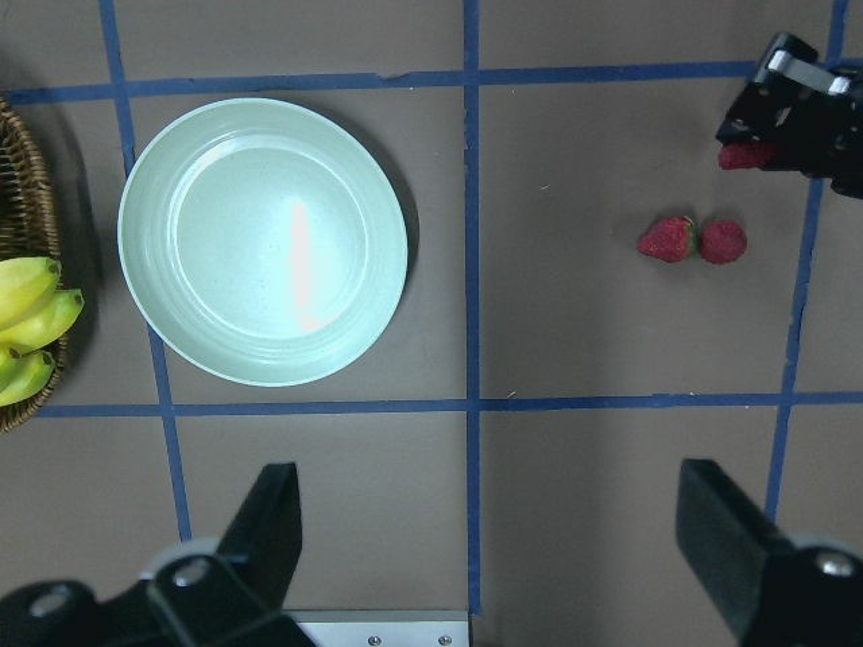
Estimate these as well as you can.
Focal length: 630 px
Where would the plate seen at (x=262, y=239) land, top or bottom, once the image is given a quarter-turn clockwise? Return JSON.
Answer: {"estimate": "top"}
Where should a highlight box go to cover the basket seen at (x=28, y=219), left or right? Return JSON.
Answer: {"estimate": "left"}
